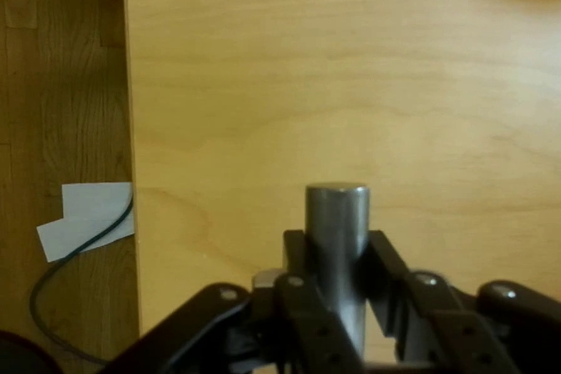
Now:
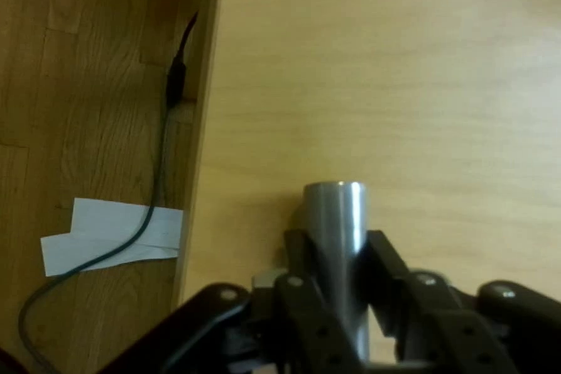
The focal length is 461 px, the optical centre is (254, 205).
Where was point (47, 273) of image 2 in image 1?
[48, 259]
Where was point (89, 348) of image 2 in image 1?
[100, 323]
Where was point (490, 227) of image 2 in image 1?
[380, 83]
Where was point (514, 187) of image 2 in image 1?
[396, 48]
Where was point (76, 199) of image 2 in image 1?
[63, 186]
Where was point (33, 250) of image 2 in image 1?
[31, 239]
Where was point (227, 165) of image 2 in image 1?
[156, 57]
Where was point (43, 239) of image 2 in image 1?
[39, 228]
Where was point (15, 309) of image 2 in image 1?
[24, 297]
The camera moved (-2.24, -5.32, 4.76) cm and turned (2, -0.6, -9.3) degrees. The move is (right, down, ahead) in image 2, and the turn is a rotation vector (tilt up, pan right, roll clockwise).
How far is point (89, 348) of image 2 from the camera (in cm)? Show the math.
In image 1: (100, 323)
Lens distortion: small
Without the rotation = (100, 323) rotated by (-2, 0.6, 9.3) degrees = (86, 313)
Parallax in y = 313 - 348 = -35 px
Pixels from centre = 313 - 205 = 108 px
Depth = (focal length * move down - pixels from centre * move ahead) / parallax = (461 * (-5.32) - 108 * 4.76) / (-35) = (-2452.52 - 514.08) / (-35) = -2966.6 / (-35) = 84.8 cm
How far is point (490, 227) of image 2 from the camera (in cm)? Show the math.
In image 1: (380, 83)
Lens distortion: small
Without the rotation = (380, 83) rotated by (-2, 0.6, 9.3) degrees = (401, 122)
Parallax in y = 122 - 227 = -105 px
Pixels from centre = 122 - 205 = -83 px
Depth = (focal length * move down - pixels from centre * move ahead) / parallax = (461 * (-5.32) - (-83) * 4.76) / (-105) = (-2452.52 - (-395.08)) / (-105) = -2057.44 / (-105) = 19.6 cm
